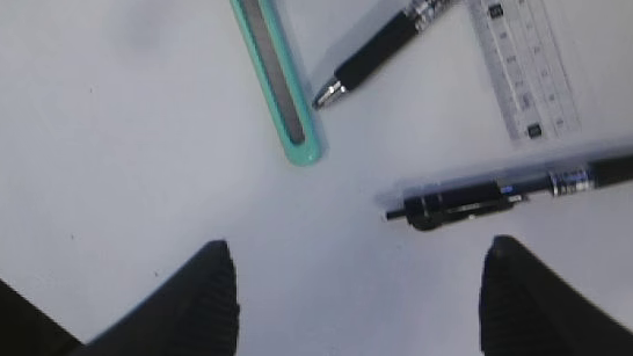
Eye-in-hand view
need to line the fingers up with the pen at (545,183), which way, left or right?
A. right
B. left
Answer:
A
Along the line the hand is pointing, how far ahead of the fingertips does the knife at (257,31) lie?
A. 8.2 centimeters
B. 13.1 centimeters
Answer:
B
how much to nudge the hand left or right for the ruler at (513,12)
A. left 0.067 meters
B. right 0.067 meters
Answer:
B
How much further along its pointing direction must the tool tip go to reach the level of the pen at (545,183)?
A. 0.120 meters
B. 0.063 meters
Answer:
A
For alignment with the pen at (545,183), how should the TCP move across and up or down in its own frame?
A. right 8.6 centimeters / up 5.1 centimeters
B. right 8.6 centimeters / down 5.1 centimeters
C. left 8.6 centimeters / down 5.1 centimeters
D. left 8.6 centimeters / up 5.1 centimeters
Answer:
B
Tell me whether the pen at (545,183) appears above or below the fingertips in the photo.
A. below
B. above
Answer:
B
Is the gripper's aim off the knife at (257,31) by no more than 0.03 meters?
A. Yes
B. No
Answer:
B
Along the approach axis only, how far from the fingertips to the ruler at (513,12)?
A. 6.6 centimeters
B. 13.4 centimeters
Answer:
B
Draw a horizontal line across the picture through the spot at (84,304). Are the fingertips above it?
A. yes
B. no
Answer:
A
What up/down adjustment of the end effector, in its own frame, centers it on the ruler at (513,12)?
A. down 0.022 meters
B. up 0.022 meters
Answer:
B
